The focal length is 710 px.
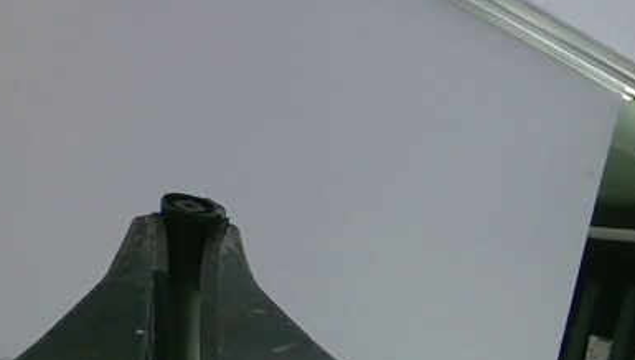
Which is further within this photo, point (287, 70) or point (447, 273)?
point (447, 273)

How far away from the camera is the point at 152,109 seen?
0.736m

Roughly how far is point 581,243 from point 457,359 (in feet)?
0.747

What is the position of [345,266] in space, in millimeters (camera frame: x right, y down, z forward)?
(28, 98, 839)

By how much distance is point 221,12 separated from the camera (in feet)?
2.525

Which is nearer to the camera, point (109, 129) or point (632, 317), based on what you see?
point (109, 129)

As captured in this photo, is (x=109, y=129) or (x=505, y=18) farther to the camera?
(x=505, y=18)

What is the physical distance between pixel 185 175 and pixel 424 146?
29.7cm

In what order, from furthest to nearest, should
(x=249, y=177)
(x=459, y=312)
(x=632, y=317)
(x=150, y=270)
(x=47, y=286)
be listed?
(x=632, y=317)
(x=459, y=312)
(x=249, y=177)
(x=47, y=286)
(x=150, y=270)

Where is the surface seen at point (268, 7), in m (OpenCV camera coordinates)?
(-0.057, -0.193, 0.794)

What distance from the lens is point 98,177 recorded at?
71.2cm

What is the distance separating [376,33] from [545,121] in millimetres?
257

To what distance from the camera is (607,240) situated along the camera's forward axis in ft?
8.120

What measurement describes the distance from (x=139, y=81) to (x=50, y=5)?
0.395 ft

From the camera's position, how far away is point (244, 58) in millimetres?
782

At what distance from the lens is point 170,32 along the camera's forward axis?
0.745 m

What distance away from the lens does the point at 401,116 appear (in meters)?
0.870

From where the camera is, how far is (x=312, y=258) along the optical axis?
2.691 ft

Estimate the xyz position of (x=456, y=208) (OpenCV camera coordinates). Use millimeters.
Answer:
(160, 33, 903)

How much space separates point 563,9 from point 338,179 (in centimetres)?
34.9

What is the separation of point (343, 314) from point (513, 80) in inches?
14.32

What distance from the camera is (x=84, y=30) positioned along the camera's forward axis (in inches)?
27.72

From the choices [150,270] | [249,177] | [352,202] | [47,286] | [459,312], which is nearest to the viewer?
[150,270]
